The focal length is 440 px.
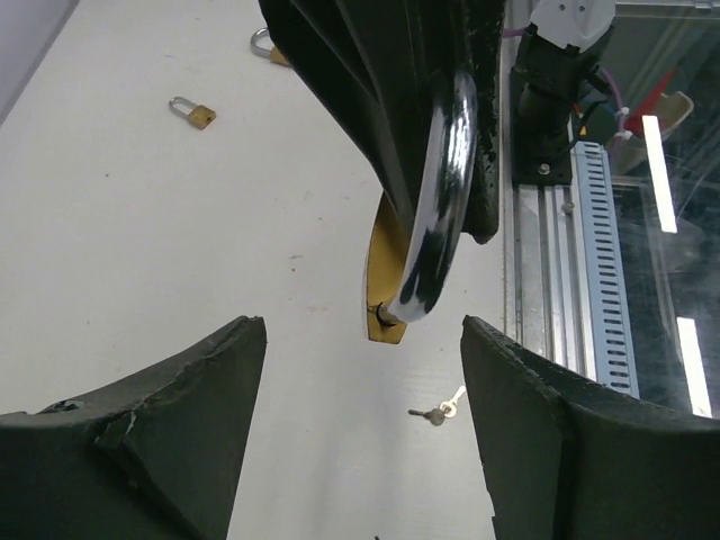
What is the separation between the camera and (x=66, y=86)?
65.4 centimetres

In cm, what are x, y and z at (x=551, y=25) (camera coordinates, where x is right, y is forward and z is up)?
(18.6, 42.4, 24.2)

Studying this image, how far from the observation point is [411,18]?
0.07 metres

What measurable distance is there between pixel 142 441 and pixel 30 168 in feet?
2.23

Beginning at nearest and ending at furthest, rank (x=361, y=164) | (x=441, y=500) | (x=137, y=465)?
(x=137, y=465), (x=441, y=500), (x=361, y=164)

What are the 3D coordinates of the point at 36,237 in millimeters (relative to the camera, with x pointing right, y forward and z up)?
(-400, 538, 45)

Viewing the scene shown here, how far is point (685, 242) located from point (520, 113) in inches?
9.45

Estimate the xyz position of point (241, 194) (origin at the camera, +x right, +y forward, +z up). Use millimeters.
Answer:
(-148, 548, 100)

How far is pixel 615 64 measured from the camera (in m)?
0.74

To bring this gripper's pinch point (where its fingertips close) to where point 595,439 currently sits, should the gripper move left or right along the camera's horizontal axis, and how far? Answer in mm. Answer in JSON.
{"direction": "right", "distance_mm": 33}

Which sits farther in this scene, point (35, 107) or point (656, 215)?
point (35, 107)

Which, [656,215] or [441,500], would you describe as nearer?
[441,500]

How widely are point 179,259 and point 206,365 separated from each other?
0.45 meters

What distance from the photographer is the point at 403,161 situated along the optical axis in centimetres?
8.9

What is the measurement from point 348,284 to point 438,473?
210mm

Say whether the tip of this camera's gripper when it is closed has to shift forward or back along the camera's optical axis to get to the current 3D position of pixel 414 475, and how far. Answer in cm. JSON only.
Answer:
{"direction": "forward", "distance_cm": 25.3}

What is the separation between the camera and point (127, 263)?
1.690ft

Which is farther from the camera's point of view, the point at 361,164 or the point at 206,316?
the point at 361,164

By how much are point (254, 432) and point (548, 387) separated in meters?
0.39

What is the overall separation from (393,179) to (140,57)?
73.4 centimetres

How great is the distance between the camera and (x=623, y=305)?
46.2 cm

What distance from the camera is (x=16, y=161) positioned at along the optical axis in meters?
0.59

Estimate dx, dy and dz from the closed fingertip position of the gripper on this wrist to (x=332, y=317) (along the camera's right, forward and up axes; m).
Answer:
(-0.030, 0.323, -0.028)

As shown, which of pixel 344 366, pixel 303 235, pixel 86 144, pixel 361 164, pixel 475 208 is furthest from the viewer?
pixel 86 144

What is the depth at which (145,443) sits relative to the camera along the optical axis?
0.07 m

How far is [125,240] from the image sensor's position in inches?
20.83

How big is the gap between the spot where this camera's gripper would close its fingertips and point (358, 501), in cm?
30.9
